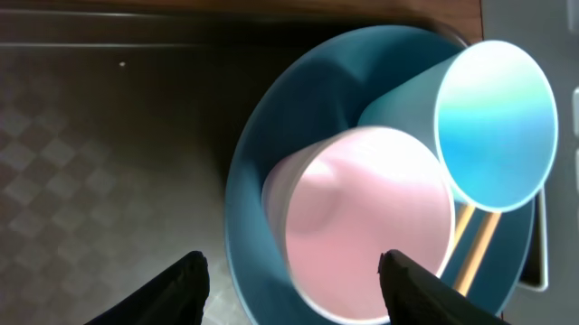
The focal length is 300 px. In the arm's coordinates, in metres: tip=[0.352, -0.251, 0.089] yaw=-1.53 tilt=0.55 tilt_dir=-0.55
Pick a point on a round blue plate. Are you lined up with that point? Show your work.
Round blue plate: pixel (318, 96)
Where the gripper would land: (250, 225)
Error right in the image ≈ 0.045 m
Error up in the image ≈ 0.075 m
Image right, in the arm's axes = (cos(yaw), sin(yaw)) = (cos(-1.53), sin(-1.53)) = (0.041, -0.999)
Image up, in the arm's axes = (-sin(yaw), cos(yaw)) = (0.999, 0.041)
Move = error right * image right + error up * image up = 0.045 * (0.041, -0.999) + 0.075 * (0.999, 0.041) = (0.077, -0.042) m
Target = tip + move = (0.352, -0.251) + (0.077, -0.042) = (0.429, -0.293) m
Distance to move = sqrt(0.077^2 + (-0.042)^2) = 0.088 m
Lined up (within 0.02 m)? 0.088 >= 0.02, so no
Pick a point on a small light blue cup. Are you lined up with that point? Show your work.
Small light blue cup: pixel (473, 106)
Where the gripper would land: (250, 225)
Error right in the image ≈ 0.123 m
Error up in the image ≈ 0.066 m
Image right, in the arm's axes = (cos(yaw), sin(yaw)) = (cos(-1.53), sin(-1.53)) = (0.041, -0.999)
Image up, in the arm's axes = (-sin(yaw), cos(yaw)) = (0.999, 0.041)
Move = error right * image right + error up * image up = 0.123 * (0.041, -0.999) + 0.066 * (0.999, 0.041) = (0.071, -0.120) m
Target = tip + move = (0.352, -0.251) + (0.071, -0.120) = (0.423, -0.371) m
Distance to move = sqrt(0.071^2 + (-0.120)^2) = 0.139 m
Lined up (within 0.02 m)? 0.139 >= 0.02, so no
